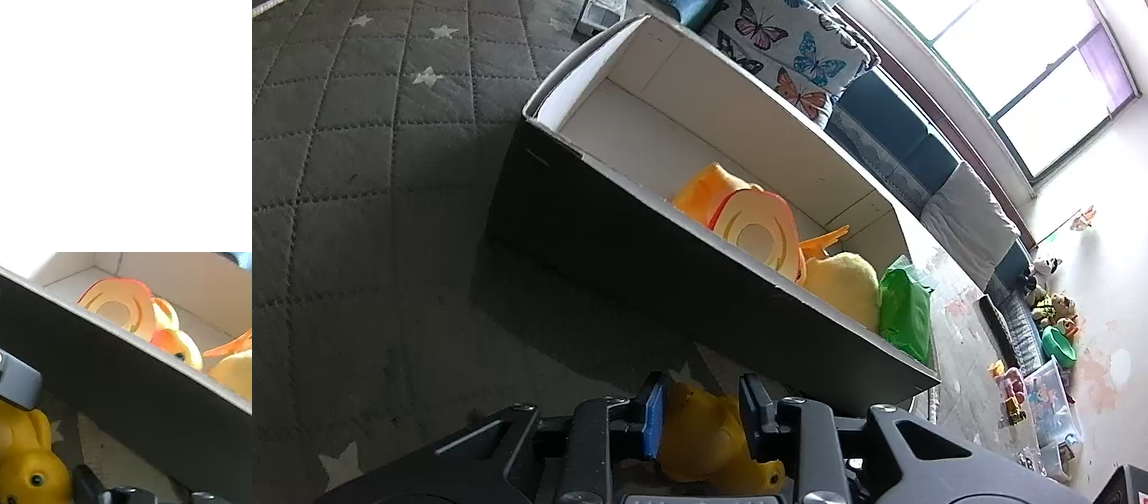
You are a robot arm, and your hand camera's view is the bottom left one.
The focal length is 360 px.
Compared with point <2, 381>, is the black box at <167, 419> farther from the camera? yes
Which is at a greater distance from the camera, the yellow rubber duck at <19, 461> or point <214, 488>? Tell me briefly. The farther one is point <214, 488>.
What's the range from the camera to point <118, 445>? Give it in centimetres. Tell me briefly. That's 21.1 cm.
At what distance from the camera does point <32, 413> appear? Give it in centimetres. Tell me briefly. 16.1 cm.
